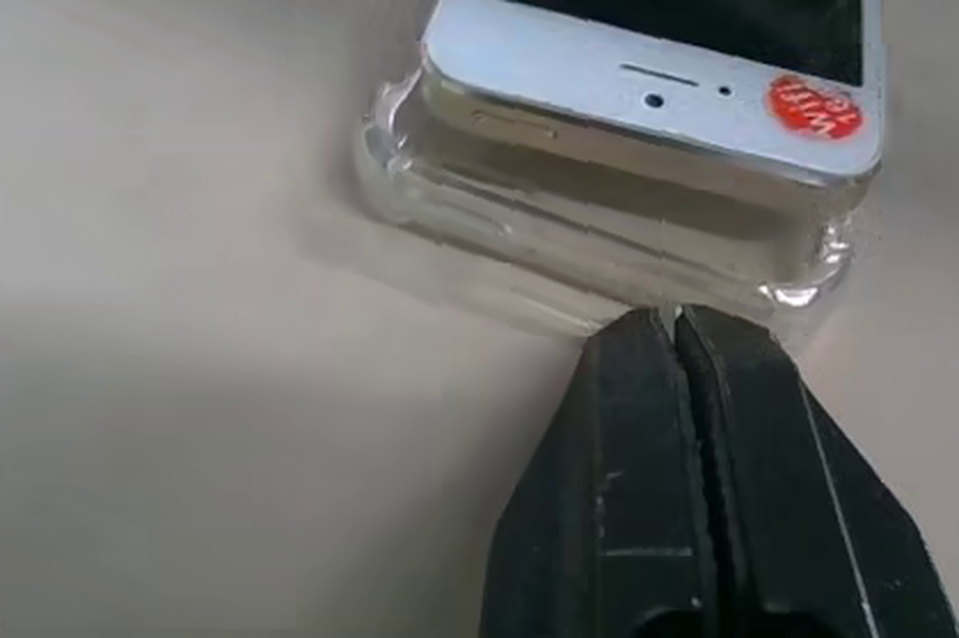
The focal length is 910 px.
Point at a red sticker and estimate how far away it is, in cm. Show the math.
Pixel: (815, 108)
Endpoints: (767, 92), (857, 131)
Apparent size = √((857 − 767)² + (131 − 92)²) = 98 px
Physical size ≈ 1.2 cm
Distance = focal length × physical size ÷ apparent size = 910 × 1.2 ÷ 98 = 11.1 cm
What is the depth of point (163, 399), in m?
0.09
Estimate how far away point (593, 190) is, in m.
0.11
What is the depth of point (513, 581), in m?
0.06
